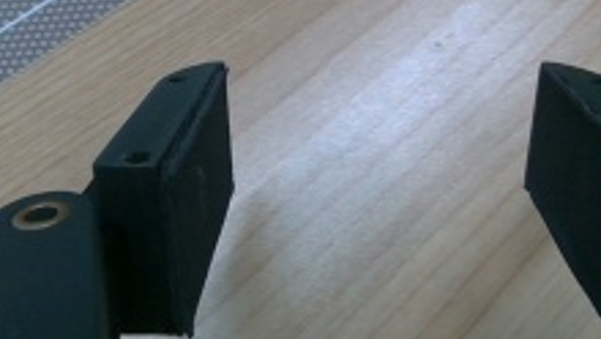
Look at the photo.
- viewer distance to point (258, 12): 14.5 cm
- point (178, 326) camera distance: 8.3 cm
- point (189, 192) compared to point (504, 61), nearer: Point (189, 192)
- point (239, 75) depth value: 14.0 cm
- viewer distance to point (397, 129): 13.4 cm
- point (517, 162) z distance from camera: 13.0 cm
